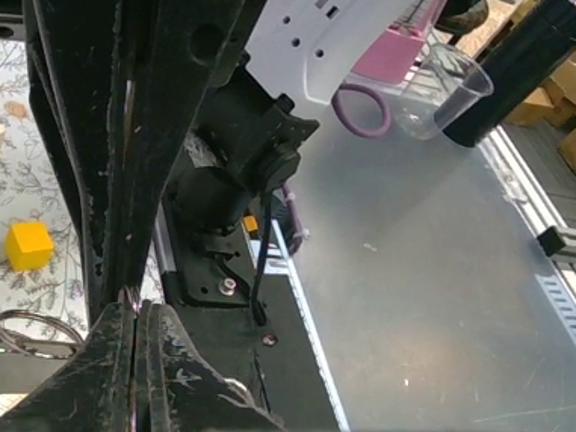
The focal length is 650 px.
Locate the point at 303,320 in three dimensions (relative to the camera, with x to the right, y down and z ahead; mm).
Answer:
(10, 88, 556)

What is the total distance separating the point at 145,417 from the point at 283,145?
1.326 ft

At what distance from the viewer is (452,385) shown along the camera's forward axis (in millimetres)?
605

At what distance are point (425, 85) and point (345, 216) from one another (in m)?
0.364

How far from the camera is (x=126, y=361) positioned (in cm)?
10.0

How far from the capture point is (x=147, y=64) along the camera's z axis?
13.3 centimetres

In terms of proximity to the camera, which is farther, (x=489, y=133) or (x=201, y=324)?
(x=489, y=133)

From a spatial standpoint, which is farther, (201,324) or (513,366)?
(513,366)

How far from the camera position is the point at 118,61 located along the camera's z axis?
0.133m

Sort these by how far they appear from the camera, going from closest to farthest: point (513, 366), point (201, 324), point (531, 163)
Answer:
point (201, 324)
point (513, 366)
point (531, 163)

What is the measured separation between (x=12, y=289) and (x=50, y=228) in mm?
67

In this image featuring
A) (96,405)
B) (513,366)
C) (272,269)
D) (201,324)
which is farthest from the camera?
(513,366)

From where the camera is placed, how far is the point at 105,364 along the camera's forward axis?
0.314 ft

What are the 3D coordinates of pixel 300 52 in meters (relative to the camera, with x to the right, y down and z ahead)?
(0.006, -0.110, 0.453)

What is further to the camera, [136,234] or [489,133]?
[489,133]

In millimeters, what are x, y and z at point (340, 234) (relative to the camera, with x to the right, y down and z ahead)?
(48, 19, 661)

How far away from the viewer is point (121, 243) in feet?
0.494

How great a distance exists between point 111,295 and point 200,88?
5.5 cm

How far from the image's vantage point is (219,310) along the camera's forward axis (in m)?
0.515

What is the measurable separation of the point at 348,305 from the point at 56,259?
0.874ft

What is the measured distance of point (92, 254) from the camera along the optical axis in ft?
0.498

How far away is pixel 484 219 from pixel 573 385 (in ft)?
0.691

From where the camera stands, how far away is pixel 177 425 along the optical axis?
0.249ft
